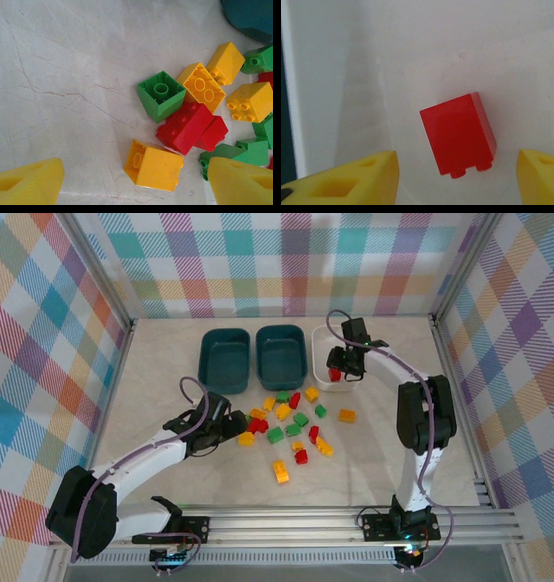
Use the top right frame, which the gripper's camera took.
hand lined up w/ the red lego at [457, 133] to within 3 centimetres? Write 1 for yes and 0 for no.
1
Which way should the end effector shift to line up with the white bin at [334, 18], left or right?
Left
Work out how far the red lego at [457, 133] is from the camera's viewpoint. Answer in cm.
13.0 centimetres
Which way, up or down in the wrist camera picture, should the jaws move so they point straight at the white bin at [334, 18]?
Up
